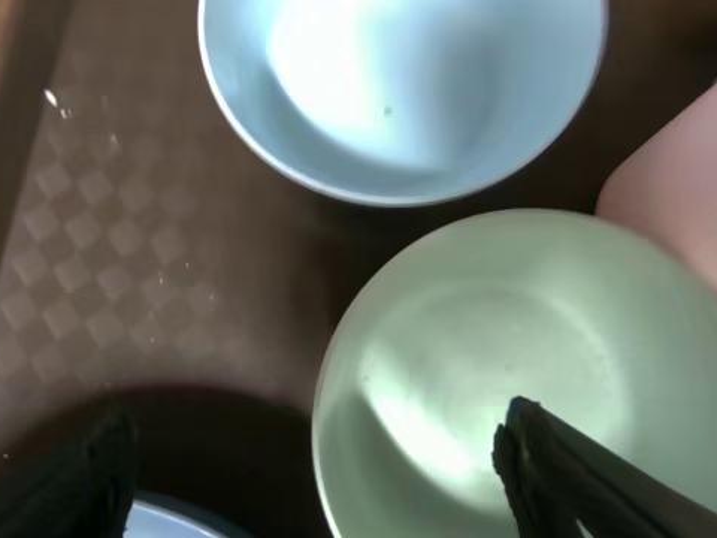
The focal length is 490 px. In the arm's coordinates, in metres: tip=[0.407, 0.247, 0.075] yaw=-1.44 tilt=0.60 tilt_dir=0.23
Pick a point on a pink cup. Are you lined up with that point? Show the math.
Pink cup: at (711, 178)
Going straight down, the gripper lands at: (317, 421)
Error right in the image ≈ 0.095 m
Error up in the image ≈ 0.059 m
Image right, in the arm's axes = (cos(yaw), sin(yaw)) = (cos(-1.44), sin(-1.44)) = (0.130, -0.991)
Image up, in the arm's axes = (-sin(yaw), cos(yaw)) = (0.991, 0.130)
Move = error right · image right + error up · image up = 0.095 · (0.130, -0.991) + 0.059 · (0.991, 0.130) = (0.071, -0.086) m
New position = tip + move = (0.407, 0.247) + (0.071, -0.086) = (0.478, 0.161) m
Distance to move = √(0.071² + (-0.086)²) = 0.112 m
Lined up (within 0.02 m)? 0.112 ≥ 0.02, so no
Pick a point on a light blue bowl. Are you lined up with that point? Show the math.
Light blue bowl: at (404, 90)
Going straight down, the gripper lands at: (317, 421)
Error right in the image ≈ 0.031 m
Error up in the image ≈ 0.117 m
Image right, in the arm's axes = (cos(yaw), sin(yaw)) = (cos(-1.44), sin(-1.44)) = (0.130, -0.991)
Image up, in the arm's axes = (-sin(yaw), cos(yaw)) = (0.991, 0.130)
Move = error right · image right + error up · image up = 0.031 · (0.130, -0.991) + 0.117 · (0.991, 0.130) = (0.120, -0.016) m
New position = tip + move = (0.407, 0.247) + (0.120, -0.016) = (0.527, 0.231) m
Distance to move = √(0.120² + (-0.016)²) = 0.121 m
Lined up (within 0.02 m)? 0.121 ≥ 0.02, so no
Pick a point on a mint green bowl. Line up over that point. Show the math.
Mint green bowl: at (538, 344)
Going straight down, the gripper lands at: (317, 421)
Error right in the image ≈ 0.075 m
Error up in the image ≈ 0.021 m
Image right, in the arm's axes = (cos(yaw), sin(yaw)) = (cos(-1.44), sin(-1.44)) = (0.130, -0.991)
Image up, in the arm's axes = (-sin(yaw), cos(yaw)) = (0.991, 0.130)
Move = error right · image right + error up · image up = 0.075 · (0.130, -0.991) + 0.021 · (0.991, 0.130) = (0.031, -0.072) m
New position = tip + move = (0.407, 0.247) + (0.031, -0.072) = (0.438, 0.175) m
Distance to move = √(0.031² + (-0.072)²) = 0.078 m
Lined up before moving (within 0.02 m)? 0.078 ≥ 0.02, so no
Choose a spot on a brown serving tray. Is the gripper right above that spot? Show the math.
Brown serving tray: at (120, 269)
Going straight down, the gripper lands at: (317, 421)
Error right in the image ≈ -0.078 m
Error up in the image ≈ 0.049 m
Image right, in the arm's axes = (cos(yaw), sin(yaw)) = (cos(-1.44), sin(-1.44)) = (0.130, -0.991)
Image up, in the arm's axes = (-sin(yaw), cos(yaw)) = (0.991, 0.130)
Move = error right · image right + error up · image up = -0.078 · (0.130, -0.991) + 0.049 · (0.991, 0.130) = (0.038, 0.084) m
New position = tip + move = (0.407, 0.247) + (0.038, 0.084) = (0.445, 0.331) m
Distance to move = √(0.038² + 0.084²) = 0.092 m
Lined up (within 0.02 m)? 0.092 ≥ 0.02, so no
